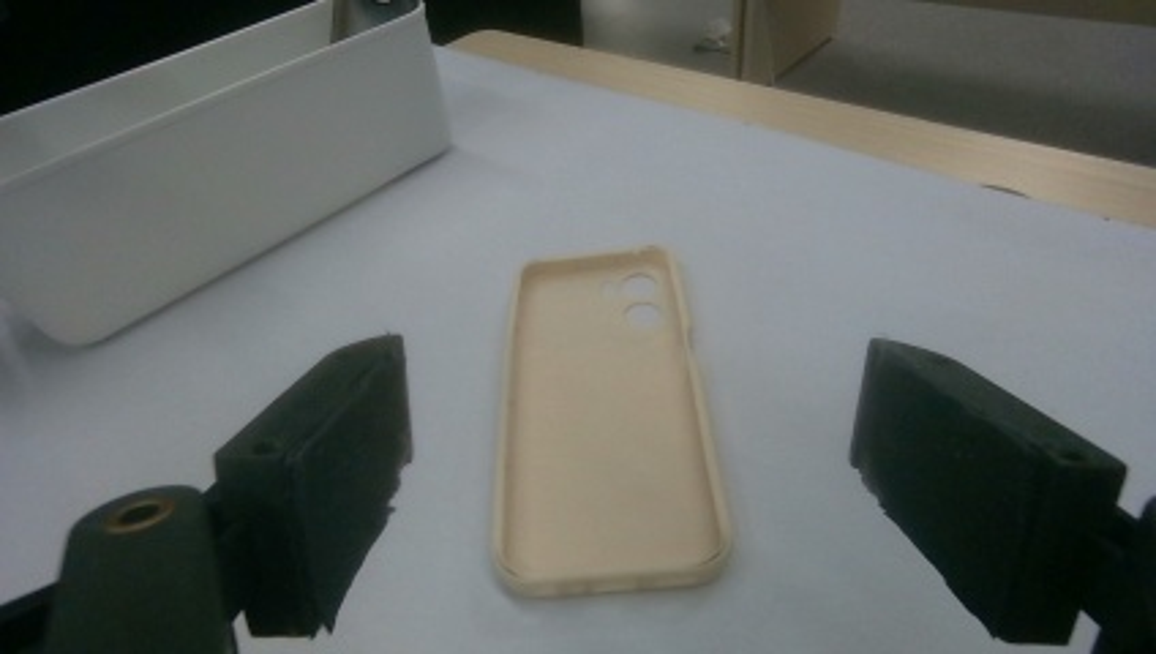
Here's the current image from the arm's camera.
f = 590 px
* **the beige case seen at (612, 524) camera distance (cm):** 21.1
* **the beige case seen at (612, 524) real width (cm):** 8.2
